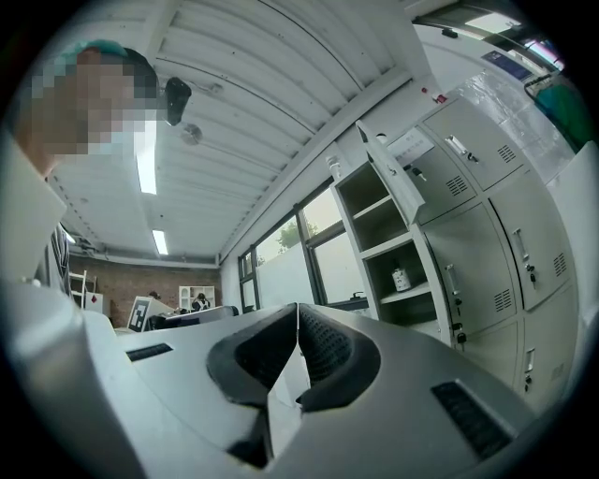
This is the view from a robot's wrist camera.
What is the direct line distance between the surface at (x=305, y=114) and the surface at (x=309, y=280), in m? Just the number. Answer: 1.906
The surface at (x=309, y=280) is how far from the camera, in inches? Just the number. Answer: 68.7
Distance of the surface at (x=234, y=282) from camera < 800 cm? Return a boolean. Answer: true
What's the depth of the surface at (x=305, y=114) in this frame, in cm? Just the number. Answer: 121.2
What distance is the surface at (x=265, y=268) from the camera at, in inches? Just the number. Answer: 110.2
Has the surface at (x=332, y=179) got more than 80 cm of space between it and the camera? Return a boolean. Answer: true
